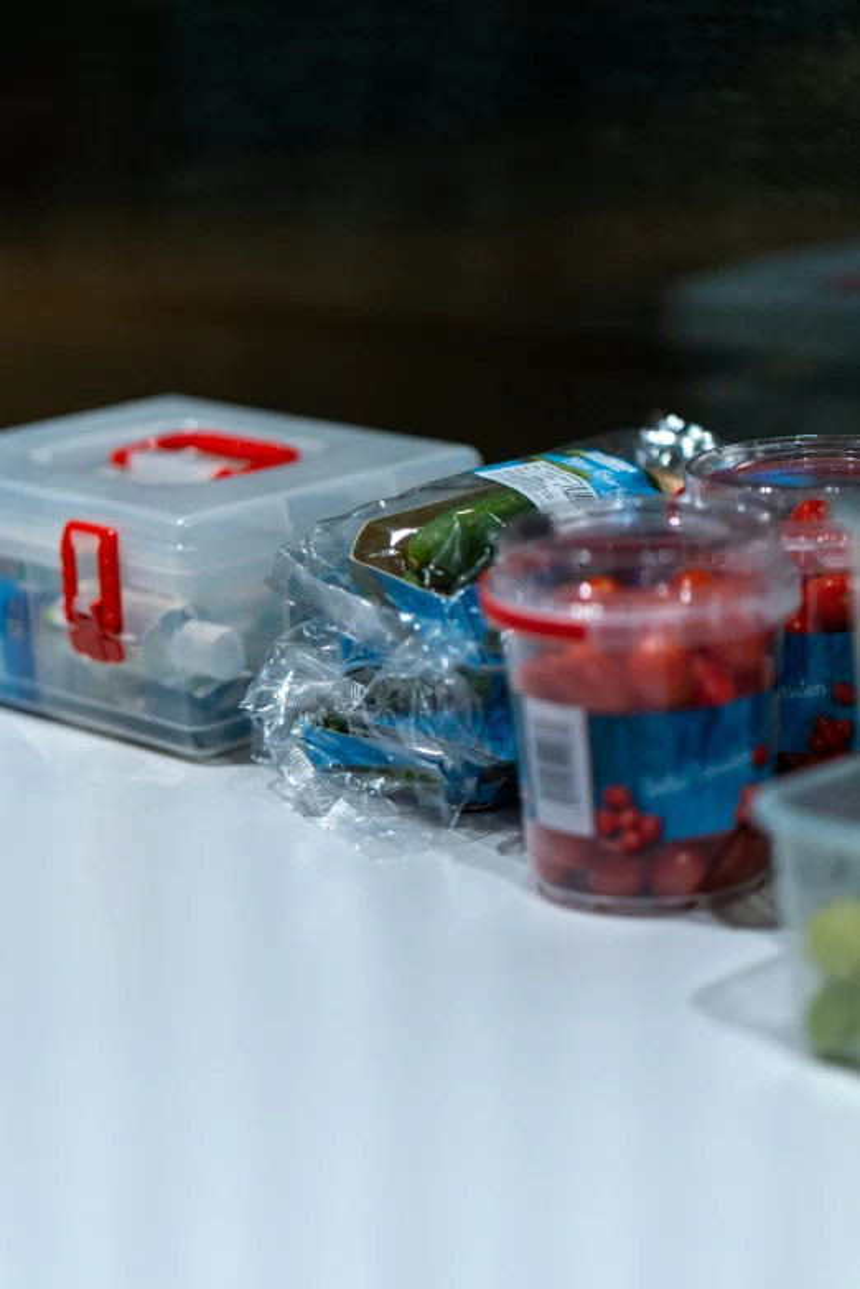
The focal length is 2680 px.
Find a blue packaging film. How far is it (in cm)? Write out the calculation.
Location: (645, 764)
Edges: (526, 767), (773, 758)
Span in pixels = √((773 - 526)² + (767 - 758)²) = 247 px
True span ≈ 8.7 cm
Depth = focal length × true span / span in pixels = 2680 × 8.7 / 247 = 94.4 cm
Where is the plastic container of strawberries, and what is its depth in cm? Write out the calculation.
Location: (645, 695)
Edges: (645, 497), (645, 912)
Span in pixels = 912 - 497 = 415 px
True span ≈ 14.6 cm
Depth = focal length × true span / span in pixels = 2680 × 14.6 / 415 = 94.3 cm
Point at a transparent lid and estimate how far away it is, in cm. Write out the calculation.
Location: (641, 570)
Edges: (486, 577), (796, 570)
Span in pixels = √((796 - 486)² + (577 - 570)²) = 310 px
True span ≈ 11.1 cm
Depth = focal length × true span / span in pixels = 2680 × 11.1 / 310 = 96.0 cm
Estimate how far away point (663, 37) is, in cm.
145.1
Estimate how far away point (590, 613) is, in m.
0.927
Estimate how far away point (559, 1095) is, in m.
0.867
